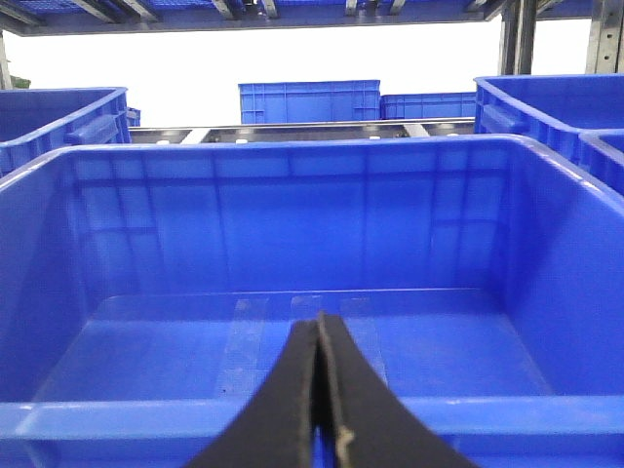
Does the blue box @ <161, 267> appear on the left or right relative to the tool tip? left
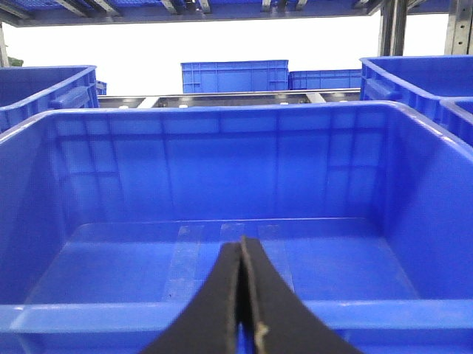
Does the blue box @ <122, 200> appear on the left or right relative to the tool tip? left
